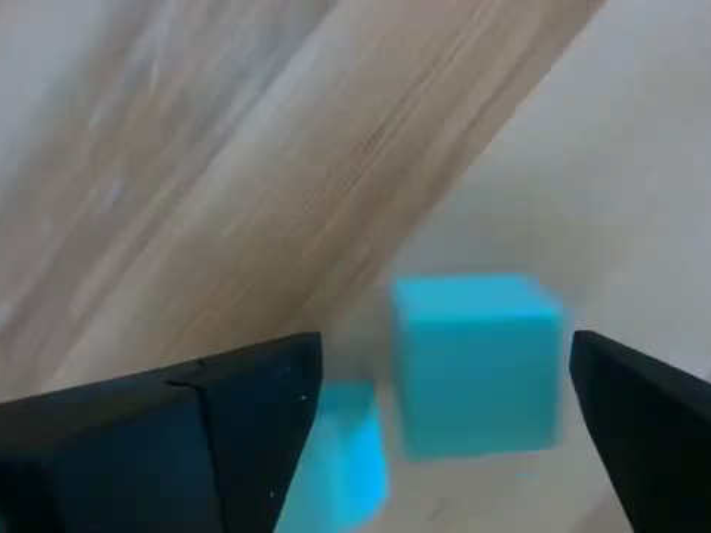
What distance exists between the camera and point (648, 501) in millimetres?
73

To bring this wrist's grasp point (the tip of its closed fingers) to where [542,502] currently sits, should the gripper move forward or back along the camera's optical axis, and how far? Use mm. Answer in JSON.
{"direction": "forward", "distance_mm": 24}

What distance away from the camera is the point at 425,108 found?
10.9 cm

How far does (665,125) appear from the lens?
0.364 ft

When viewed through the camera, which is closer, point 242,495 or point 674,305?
point 242,495

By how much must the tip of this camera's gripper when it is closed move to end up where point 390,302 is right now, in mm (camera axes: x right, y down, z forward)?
(-12, -11, 10)

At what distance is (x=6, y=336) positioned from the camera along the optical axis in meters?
0.117

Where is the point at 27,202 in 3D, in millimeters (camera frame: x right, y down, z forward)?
(-71, -14, 111)

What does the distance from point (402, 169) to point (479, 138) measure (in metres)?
0.020

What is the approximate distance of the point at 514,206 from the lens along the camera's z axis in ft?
0.374

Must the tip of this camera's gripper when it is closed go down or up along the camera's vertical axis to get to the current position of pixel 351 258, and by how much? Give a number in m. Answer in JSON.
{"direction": "up", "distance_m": 0.022}

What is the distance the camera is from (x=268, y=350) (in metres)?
0.093

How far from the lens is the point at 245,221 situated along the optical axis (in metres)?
0.113

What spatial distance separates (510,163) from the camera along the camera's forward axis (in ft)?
0.367

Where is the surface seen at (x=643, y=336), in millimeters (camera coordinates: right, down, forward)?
(78, 19, 122)

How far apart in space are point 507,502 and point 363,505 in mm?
44

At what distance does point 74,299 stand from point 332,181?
6.5 cm

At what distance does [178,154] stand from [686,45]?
12.1 cm

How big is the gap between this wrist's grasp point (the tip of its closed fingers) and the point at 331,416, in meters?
0.031

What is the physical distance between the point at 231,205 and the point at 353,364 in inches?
1.90

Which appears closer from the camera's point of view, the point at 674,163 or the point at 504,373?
the point at 504,373

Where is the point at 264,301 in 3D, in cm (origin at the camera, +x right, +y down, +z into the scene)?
(-2.1, 0.8, 11.7)

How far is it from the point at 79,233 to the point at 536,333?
0.100 m

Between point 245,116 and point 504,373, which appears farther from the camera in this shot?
point 245,116

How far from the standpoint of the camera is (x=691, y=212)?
11.5cm
